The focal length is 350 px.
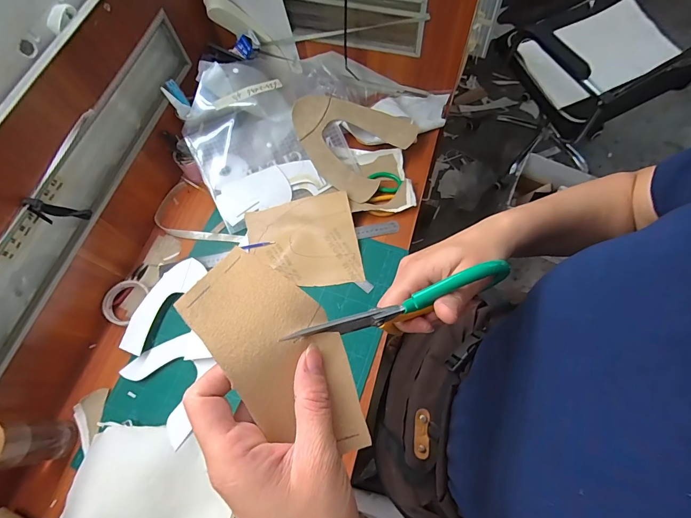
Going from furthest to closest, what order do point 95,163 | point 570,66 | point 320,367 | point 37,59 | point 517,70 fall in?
point 517,70 → point 570,66 → point 95,163 → point 37,59 → point 320,367

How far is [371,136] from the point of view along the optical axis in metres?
0.80

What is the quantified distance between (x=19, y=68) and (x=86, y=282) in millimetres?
361

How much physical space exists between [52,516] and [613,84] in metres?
1.76

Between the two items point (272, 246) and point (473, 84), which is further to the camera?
point (473, 84)

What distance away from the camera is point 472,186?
58.48 inches

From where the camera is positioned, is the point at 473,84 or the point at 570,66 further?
the point at 473,84

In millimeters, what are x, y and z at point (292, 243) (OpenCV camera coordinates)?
(-112, -32, 740)

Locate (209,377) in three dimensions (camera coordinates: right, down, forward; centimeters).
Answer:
(-7.3, 6.4, 19.0)

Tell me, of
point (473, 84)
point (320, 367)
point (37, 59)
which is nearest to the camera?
point (320, 367)

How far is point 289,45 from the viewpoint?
0.81m

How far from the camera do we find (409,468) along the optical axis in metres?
0.43

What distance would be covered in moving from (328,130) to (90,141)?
521 millimetres

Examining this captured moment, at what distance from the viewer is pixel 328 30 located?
2.475 ft

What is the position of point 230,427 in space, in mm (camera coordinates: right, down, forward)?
(-59, 86, 180)

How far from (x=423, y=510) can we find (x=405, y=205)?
0.54 metres

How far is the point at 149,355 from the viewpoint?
0.69m

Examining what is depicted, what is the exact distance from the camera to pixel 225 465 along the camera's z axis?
0.17 m

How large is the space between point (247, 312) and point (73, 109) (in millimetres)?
593

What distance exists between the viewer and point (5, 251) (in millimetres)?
532

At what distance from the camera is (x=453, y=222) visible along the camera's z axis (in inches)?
59.87

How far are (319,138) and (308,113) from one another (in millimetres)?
58

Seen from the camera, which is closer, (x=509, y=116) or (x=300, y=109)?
(x=300, y=109)
